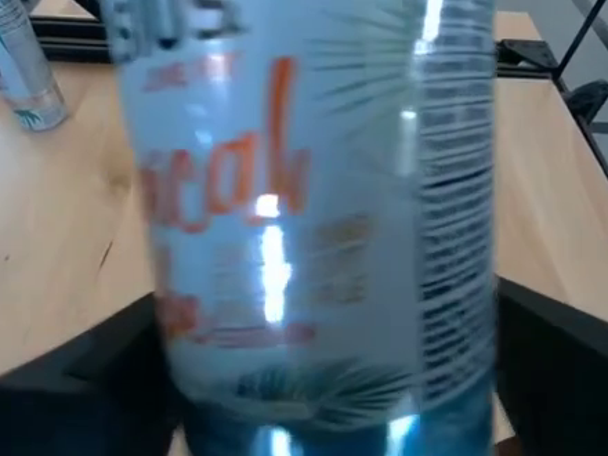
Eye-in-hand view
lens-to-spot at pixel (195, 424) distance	7.1 centimeters.
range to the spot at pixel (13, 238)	40.7 centimeters.
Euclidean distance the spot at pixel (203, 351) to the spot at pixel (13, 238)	42.9 centimeters.
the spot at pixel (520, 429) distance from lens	8.6 centimeters.
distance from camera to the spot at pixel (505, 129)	47.5 centimeters.
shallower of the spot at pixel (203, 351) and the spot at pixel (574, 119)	The spot at pixel (203, 351).
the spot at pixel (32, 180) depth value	44.9 centimeters.
